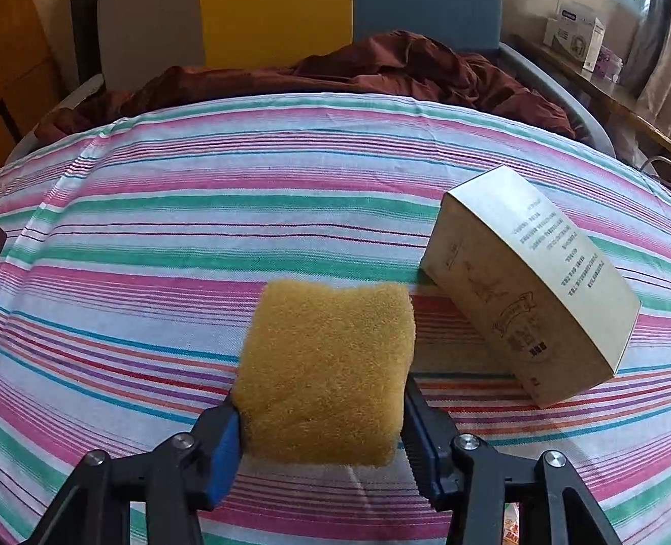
**how much deeper in the frame is the surface at (357, 116) than the yellow foam sponge block @ (325, 369)
Use mm.**
151

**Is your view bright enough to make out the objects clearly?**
Yes, the scene is lit well enough for the main objects to be seen clearly.

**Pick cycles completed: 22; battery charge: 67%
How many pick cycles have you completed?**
22 pick cycles

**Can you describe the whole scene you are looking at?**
I see a yellow, sponge-like block between my dark gripper fingers, with a pale cardboard box to its right on a cloth-covered surface. Behind that is a seat with a brown cloth draped over it, and there are some items on a wooden surface in the far right background.

**Tell me how far it is between the yellow foam sponge block @ (325, 369) and the surface at (438, 44). Use mm.**
499

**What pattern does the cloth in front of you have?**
It has multicoloured stripes, including pink, green, blue and red, on a pale background.

